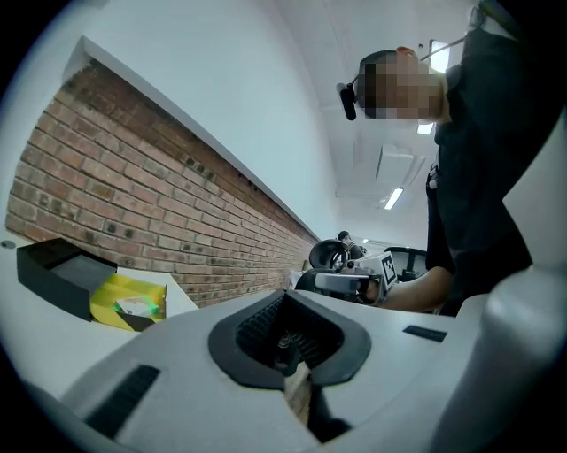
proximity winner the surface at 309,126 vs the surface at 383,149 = the surface at 309,126
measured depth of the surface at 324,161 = 2.13 m
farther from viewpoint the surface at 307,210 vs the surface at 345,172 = the surface at 345,172
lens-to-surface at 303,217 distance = 1.60 m
